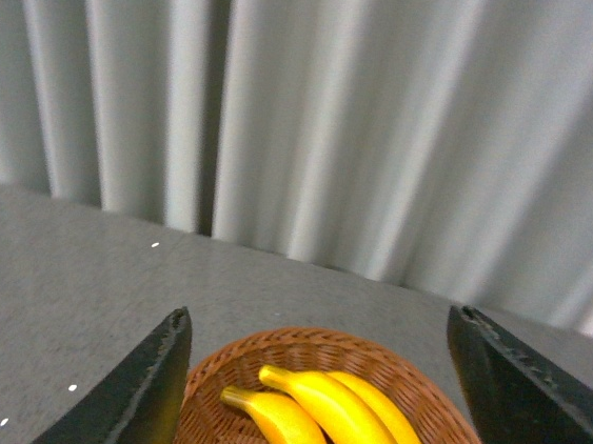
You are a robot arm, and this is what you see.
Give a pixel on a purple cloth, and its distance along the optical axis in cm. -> I don't see any purple cloth in this image.
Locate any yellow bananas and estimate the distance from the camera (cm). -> <339, 420>, 33 centimeters
